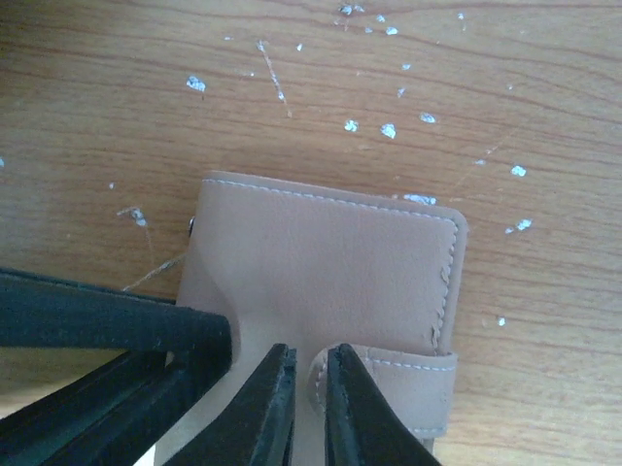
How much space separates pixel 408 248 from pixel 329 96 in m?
0.056

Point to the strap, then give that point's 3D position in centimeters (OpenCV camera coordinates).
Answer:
(389,374), at (2.1, 3.8, 10.1)

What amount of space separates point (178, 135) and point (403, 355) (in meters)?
0.095

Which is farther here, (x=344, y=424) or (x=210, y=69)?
(x=210, y=69)

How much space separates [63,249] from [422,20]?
138 millimetres

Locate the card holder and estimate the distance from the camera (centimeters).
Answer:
(321, 262), 10.3 centimeters

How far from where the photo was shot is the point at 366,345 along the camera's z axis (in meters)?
0.102

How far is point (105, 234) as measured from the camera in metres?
0.120

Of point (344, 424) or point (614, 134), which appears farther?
point (614, 134)

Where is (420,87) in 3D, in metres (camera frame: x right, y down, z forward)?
(0.036, -0.047, 0.125)

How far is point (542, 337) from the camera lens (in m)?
0.123

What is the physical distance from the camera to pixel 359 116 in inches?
4.89

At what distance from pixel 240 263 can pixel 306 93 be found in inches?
2.38

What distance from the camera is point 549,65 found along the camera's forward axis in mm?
127

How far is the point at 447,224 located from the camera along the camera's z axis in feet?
0.346

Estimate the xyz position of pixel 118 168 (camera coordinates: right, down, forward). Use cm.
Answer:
(-6.1, -2.0, 12.1)

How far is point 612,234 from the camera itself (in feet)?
0.412

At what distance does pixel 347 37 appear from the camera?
0.410ft

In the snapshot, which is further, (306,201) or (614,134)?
(614,134)
